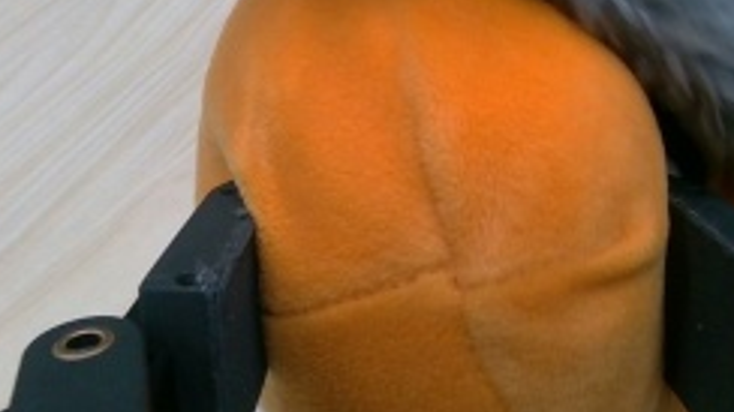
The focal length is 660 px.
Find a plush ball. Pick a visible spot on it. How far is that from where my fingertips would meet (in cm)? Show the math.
Where the fingertips would meet: pixel (452, 218), depth ≈ 11.4 cm
Plush ball: pixel (452, 251), depth ≈ 7.5 cm
Ahead = object depth - fingertip depth = 7.5 - 11.4 = -3.9 cm
Right of the fingertips ≈ -0.3 cm
Down from the fingertips ≈ 0.1 cm
Total distance = √(ahead² + right² + down²) = √((-3.9)² + (-0.3)² + 0.1²) = 3.9 cm
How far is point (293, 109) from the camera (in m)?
0.08
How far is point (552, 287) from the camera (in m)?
0.07
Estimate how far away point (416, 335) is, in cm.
7.7
